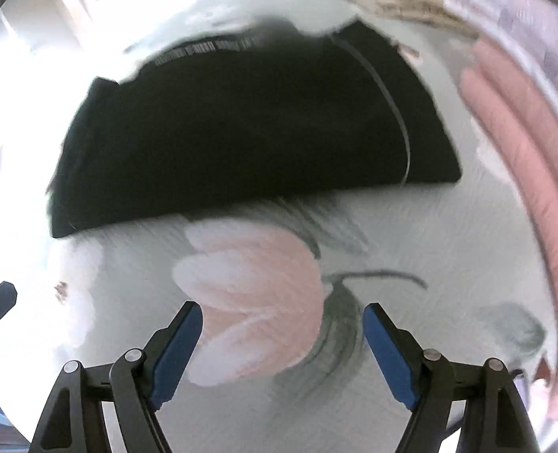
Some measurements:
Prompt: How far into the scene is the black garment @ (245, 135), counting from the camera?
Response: 8.1 inches

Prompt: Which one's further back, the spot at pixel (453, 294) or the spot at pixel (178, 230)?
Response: the spot at pixel (178, 230)

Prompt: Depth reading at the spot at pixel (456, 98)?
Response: 11.4 inches

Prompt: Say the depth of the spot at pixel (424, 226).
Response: 8.6 inches

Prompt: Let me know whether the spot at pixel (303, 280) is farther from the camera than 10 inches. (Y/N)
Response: N

